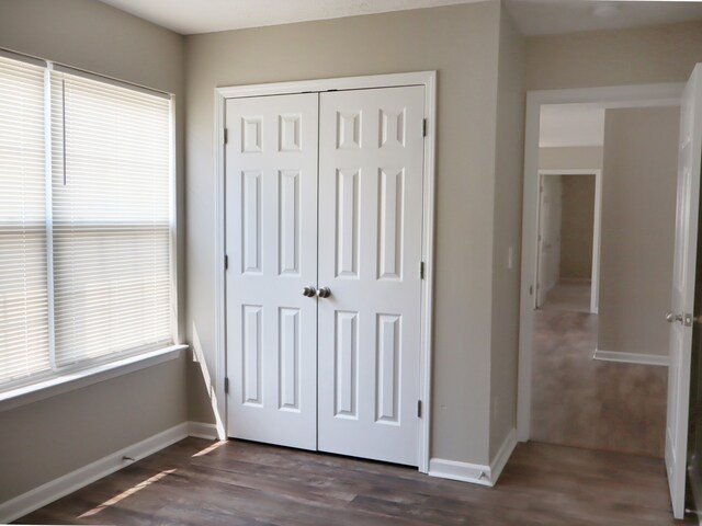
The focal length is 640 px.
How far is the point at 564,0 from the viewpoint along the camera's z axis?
3074 millimetres

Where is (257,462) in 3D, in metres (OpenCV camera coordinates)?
(-0.51, 1.10, 3.52)

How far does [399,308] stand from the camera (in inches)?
134

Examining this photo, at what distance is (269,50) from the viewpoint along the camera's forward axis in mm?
3617

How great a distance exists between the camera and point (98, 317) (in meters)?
3.29

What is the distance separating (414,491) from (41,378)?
1.85m

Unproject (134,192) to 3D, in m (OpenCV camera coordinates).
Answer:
(-1.18, -0.39, 3.49)

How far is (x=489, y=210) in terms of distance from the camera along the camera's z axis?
3.19 metres

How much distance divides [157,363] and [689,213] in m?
2.84

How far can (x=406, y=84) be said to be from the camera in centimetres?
330

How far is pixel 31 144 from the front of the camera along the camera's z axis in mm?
2889

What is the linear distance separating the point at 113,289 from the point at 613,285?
4.56 m

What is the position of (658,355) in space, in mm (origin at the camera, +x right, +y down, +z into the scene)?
(2844, 857, 5926)

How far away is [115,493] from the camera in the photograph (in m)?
3.11

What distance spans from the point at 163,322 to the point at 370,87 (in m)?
1.80

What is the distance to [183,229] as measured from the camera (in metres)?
3.88

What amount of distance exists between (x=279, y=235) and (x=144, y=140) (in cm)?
91

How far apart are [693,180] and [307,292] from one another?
6.46ft
